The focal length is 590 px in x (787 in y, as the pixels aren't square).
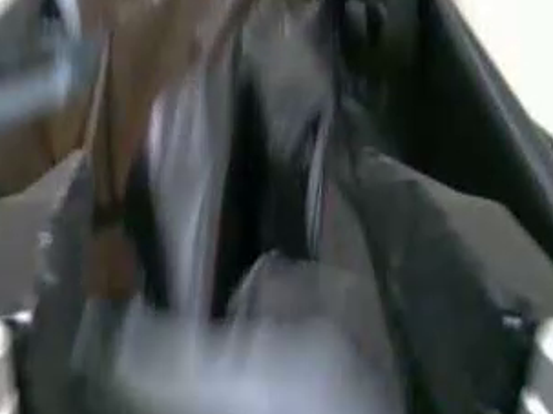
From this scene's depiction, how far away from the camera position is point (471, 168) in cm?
36.0

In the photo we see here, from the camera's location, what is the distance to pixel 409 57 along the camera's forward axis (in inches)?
14.94

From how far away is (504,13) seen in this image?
384 millimetres

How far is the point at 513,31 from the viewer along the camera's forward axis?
38.4 cm

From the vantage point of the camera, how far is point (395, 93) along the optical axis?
1.266ft

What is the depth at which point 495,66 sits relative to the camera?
14.33 inches
